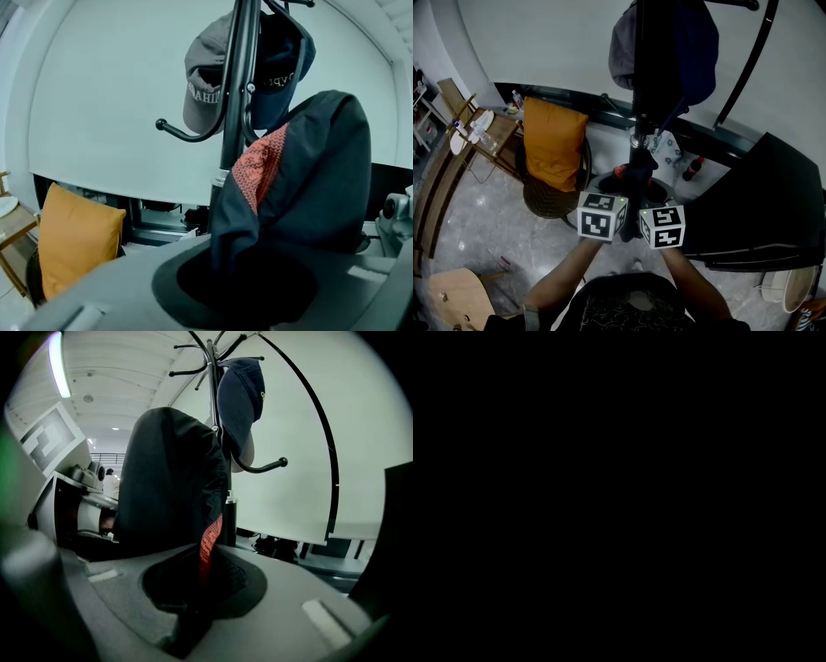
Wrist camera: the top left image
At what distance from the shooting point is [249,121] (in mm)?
147

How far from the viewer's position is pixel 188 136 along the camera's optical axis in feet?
0.67

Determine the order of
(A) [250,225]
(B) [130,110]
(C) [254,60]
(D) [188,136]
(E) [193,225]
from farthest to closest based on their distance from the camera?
(E) [193,225] → (B) [130,110] → (D) [188,136] → (C) [254,60] → (A) [250,225]

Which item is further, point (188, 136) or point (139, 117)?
point (139, 117)

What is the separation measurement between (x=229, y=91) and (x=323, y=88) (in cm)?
75.8

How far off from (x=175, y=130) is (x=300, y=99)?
64.3 cm

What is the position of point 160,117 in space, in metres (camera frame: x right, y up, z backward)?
(-0.196, 0.203, -0.536)

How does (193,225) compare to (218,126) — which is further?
(193,225)

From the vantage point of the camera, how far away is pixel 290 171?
81 mm

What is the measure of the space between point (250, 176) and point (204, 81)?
7.63 inches

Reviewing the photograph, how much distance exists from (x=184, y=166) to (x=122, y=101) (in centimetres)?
41.6

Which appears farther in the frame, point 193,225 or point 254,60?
point 193,225

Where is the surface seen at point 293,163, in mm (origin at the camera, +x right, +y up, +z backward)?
(61, 2, -79)

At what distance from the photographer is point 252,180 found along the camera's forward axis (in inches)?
3.27

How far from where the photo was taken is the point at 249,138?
146 millimetres

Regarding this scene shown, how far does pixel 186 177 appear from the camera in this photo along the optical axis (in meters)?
0.57

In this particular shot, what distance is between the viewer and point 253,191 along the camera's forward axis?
0.266ft

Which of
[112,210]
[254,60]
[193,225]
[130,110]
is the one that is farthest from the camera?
[193,225]

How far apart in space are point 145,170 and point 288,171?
1.919ft

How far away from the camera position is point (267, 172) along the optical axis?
0.09m

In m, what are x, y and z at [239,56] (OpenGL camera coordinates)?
(0.040, 0.155, -0.148)

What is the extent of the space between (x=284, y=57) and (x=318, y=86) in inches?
24.84

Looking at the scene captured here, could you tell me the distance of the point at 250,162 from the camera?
0.09 metres
